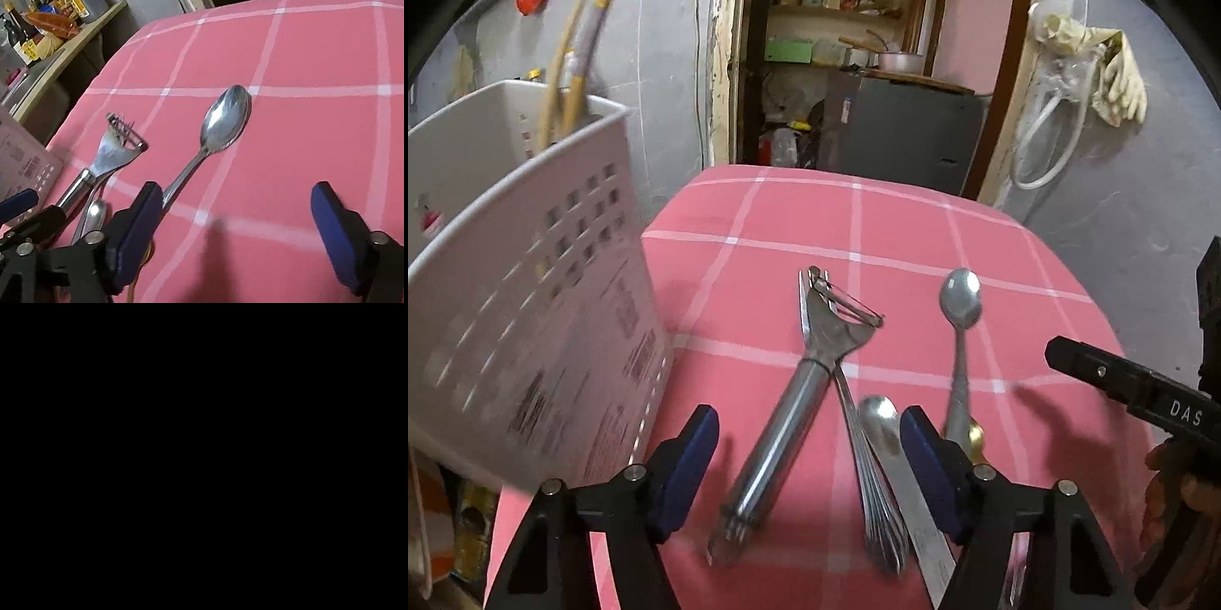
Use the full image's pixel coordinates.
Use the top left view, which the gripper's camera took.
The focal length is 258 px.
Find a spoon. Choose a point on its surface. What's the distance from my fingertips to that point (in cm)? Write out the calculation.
Where the fingertips would meet: at (236, 190), depth ≈ 12.9 cm
Spoon: at (216, 135), depth ≈ 17.8 cm
Ahead = object depth − fingertip depth = 17.8 − 12.9 = 4.9 cm
Right of the fingertips ≈ -1.3 cm
Down from the fingertips ≈ -2.6 cm
Distance = √(ahead² + right² + down²) = √(4.9² + (-1.3)² + (-2.6)²) = 5.7 cm
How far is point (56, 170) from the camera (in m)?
0.238
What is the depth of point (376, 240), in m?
0.071
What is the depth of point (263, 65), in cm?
21.2
